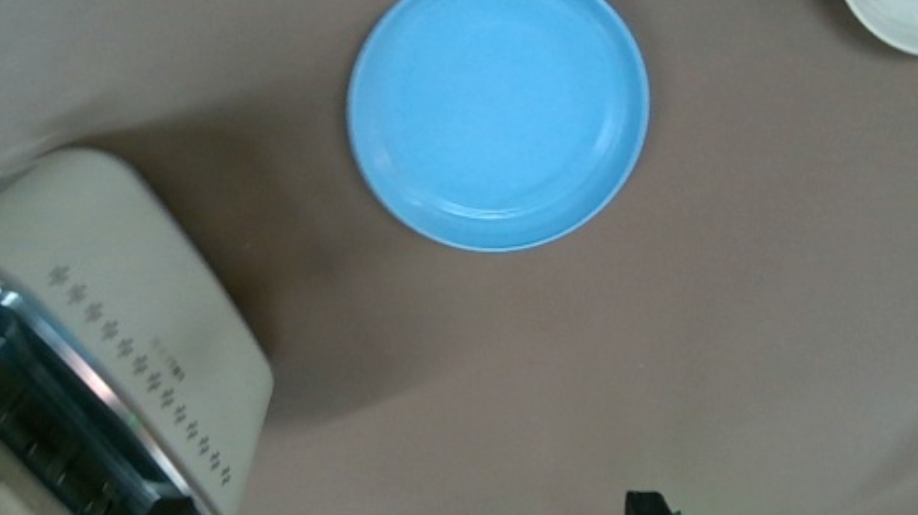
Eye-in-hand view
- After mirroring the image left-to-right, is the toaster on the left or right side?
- right
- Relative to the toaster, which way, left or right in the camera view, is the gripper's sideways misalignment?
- right
